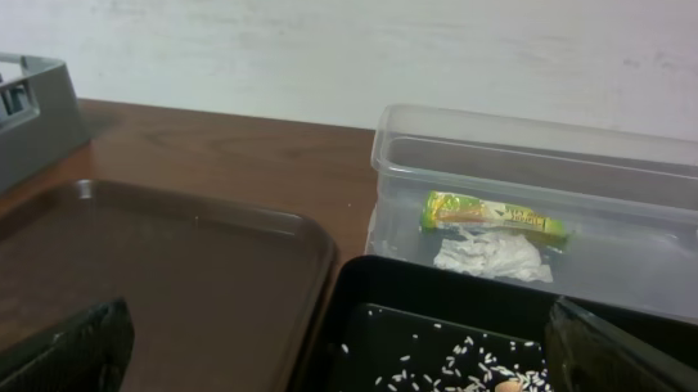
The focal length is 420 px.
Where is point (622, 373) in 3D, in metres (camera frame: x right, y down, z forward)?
(0.044, 0.028, 0.069)

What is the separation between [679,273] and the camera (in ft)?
1.253

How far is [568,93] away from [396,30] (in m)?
0.242

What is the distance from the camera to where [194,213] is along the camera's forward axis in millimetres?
402

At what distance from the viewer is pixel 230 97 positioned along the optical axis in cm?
61.0

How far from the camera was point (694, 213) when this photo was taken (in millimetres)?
383

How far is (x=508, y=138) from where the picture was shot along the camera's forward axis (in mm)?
594

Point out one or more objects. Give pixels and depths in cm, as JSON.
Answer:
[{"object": "tub", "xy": [541, 126], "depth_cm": 58.0}, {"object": "black tray", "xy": [387, 280], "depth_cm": 31.4}]

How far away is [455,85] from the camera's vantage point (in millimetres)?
564

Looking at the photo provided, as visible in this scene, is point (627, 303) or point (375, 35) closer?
point (627, 303)

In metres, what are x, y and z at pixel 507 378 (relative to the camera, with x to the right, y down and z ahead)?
(0.103, 0.119, 0.280)

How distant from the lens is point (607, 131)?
0.571m

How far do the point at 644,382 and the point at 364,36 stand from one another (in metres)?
0.534

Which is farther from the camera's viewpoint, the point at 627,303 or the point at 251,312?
the point at 627,303

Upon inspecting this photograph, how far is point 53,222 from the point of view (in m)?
0.377

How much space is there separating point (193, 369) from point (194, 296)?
65mm

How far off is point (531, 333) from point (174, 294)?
0.266 m
